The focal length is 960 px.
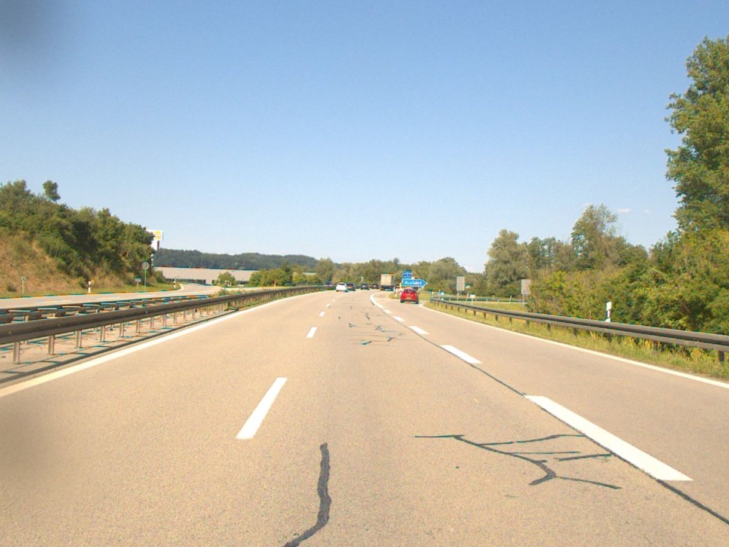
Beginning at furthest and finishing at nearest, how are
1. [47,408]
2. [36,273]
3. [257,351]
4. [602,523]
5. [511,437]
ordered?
[36,273], [257,351], [47,408], [511,437], [602,523]

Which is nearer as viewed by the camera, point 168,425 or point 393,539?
point 393,539

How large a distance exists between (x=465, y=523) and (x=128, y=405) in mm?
6616

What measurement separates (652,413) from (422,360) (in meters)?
8.36

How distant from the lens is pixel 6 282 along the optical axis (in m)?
67.8

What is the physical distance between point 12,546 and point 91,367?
11.6 meters

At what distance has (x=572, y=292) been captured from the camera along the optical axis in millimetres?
72363

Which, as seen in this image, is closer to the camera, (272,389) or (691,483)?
(691,483)

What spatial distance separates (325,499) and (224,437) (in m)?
2.82

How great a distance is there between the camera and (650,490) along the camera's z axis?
7335 mm

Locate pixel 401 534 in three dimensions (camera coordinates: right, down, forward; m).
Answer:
(0.23, 1.54, 5.96)

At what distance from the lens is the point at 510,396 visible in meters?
13.7

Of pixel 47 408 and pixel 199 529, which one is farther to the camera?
pixel 47 408

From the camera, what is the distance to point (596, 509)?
678cm

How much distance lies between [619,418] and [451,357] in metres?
9.59

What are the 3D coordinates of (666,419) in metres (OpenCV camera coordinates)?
(3.59, 1.66, 11.46)

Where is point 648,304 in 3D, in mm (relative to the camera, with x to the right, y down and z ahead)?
(14152, 1482, 48015)

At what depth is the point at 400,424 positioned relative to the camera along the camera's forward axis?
10.6 m

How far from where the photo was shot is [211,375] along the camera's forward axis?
15.8 meters

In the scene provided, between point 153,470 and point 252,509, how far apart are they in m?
1.56

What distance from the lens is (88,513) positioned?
20.9ft

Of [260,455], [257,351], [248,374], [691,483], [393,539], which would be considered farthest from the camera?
[257,351]

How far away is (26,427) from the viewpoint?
994cm
